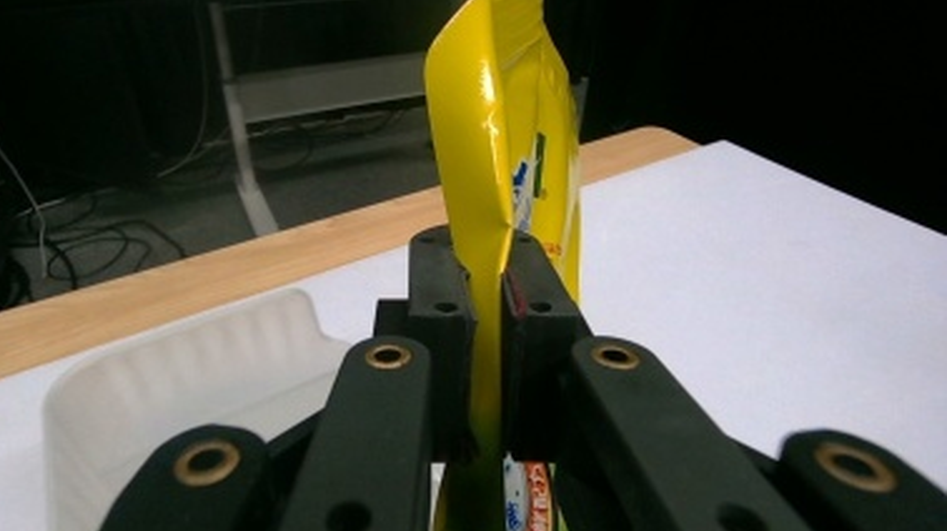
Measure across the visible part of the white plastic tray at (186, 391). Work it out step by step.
Actual span ≈ 13.4 cm
Edge pixels: (46, 473), (317, 321)
Span in the image = sqrt((317 - 46)^2 + (473 - 321)^2) = 311 px
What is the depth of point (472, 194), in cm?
9.5
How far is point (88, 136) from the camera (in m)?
1.507
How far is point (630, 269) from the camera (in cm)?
44.3
